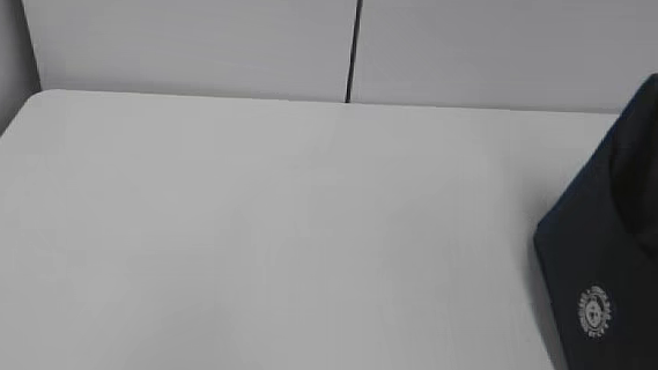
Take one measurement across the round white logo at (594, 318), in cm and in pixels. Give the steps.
Real span ≈ 3.1 cm
Edges: (594, 286), (594, 337)
Span in the image = 337 - 286 = 51 px
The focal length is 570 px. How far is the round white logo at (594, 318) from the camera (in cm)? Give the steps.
Depth = focal length × real span / span in the image = 570 × 3.1 / 51 = 34.6 cm
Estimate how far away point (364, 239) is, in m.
0.45
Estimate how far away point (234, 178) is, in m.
0.49
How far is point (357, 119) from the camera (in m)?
0.57
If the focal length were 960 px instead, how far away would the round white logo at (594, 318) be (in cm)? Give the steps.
Depth = focal length × real span / span in the image = 960 × 3.1 / 51 = 58.4 cm
